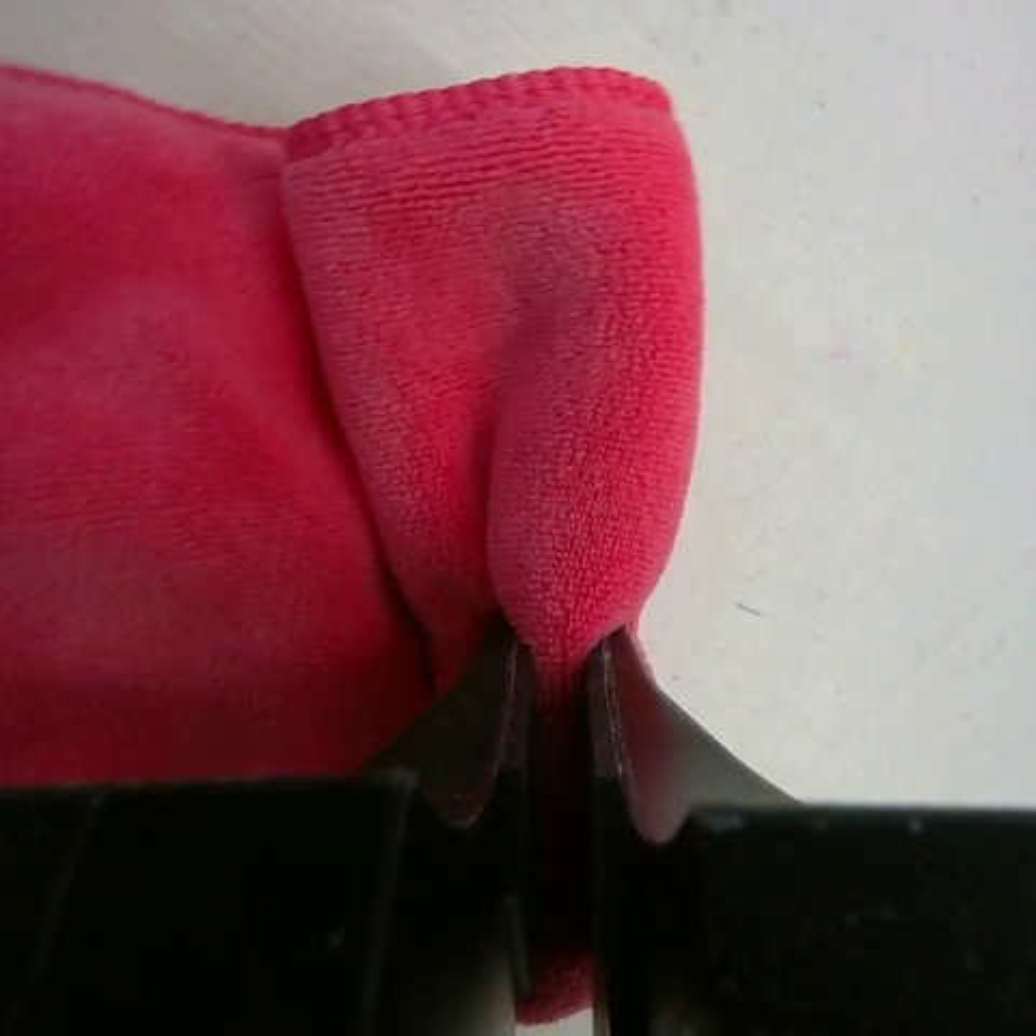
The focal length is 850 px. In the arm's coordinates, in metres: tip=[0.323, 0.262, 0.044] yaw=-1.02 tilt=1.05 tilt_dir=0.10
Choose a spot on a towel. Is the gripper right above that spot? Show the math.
Towel: at (242, 409)
Spot straight below the gripper: (459, 619)
Offset right in the image ≈ -0.051 m
Offset up in the image ≈ 0.036 m
Image right, in the arm's axes = (cos(yaw), sin(yaw)) = (cos(-1.02), sin(-1.02)) = (0.523, -0.852)
Image up, in the arm's axes = (-sin(yaw), cos(yaw)) = (0.852, 0.523)
Move = offset right × image right + offset up × image up = -0.051 × (0.523, -0.852) + 0.036 × (0.852, 0.523) = (0.004, 0.062) m
Goal = tip + move = (0.323, 0.262) + (0.004, 0.062) = (0.327, 0.324) m
Length of the move = √(0.004² + 0.062²) = 0.062 m
Lined up (within 0.02 m)? 0.062 ≥ 0.02, so no
